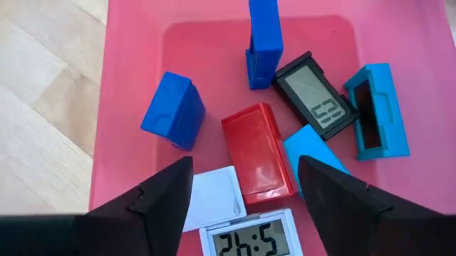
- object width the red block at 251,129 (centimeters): 3.5
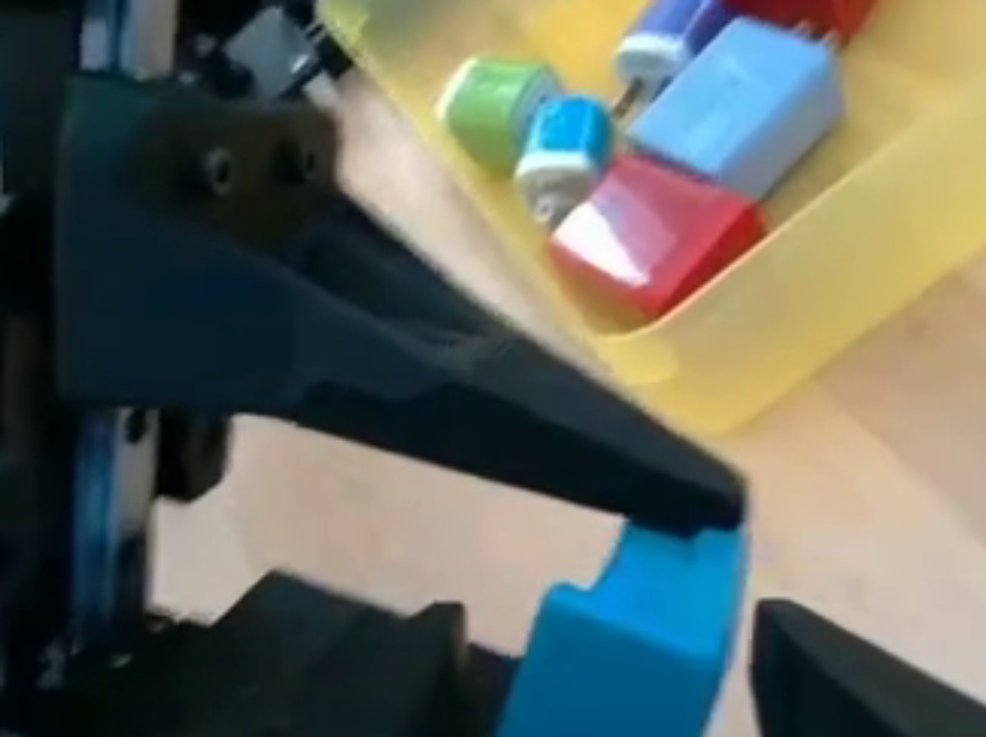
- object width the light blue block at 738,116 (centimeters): 5.7
